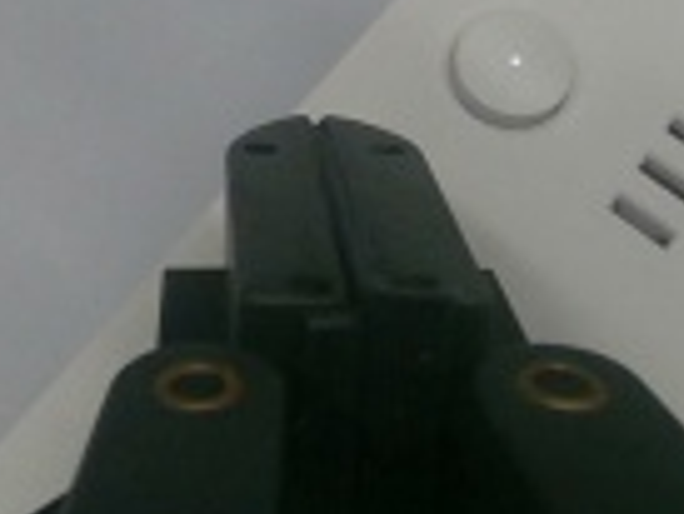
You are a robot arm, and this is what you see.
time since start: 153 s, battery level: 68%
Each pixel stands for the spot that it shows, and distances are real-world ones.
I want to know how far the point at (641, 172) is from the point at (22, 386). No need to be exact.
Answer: About 8 cm
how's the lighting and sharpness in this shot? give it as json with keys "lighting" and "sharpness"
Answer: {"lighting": "dim", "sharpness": "blurry"}
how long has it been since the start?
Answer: it's been 153 s since the start.
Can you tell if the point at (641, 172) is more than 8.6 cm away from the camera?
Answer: Yes
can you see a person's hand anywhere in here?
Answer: no, no hand in view
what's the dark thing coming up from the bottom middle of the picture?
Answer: a black gripper with its jaws
